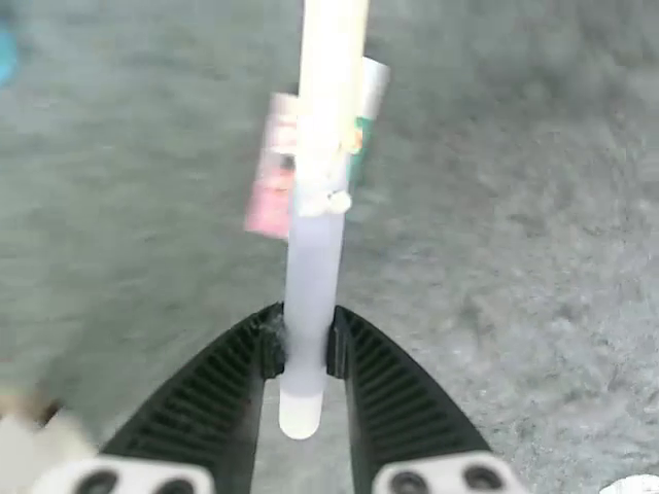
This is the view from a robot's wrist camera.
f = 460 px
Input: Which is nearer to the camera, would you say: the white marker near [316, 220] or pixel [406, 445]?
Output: pixel [406, 445]
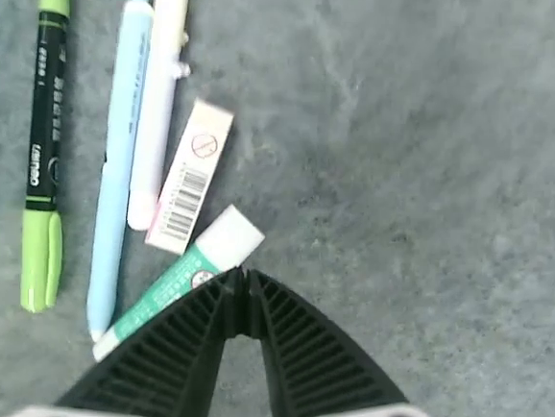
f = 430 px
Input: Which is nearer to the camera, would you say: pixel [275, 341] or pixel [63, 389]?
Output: pixel [275, 341]
